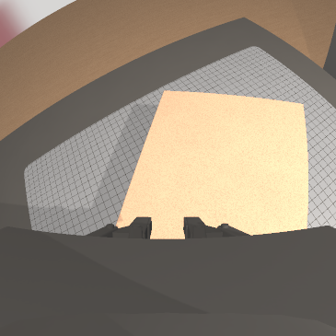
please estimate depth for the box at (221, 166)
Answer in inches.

10.3 in

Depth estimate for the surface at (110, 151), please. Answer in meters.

0.404 m

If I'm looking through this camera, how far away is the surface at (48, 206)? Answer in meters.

0.377 m

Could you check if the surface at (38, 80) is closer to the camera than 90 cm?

No

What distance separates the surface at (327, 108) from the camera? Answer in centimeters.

35.2 cm

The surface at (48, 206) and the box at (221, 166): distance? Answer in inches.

12.3 in

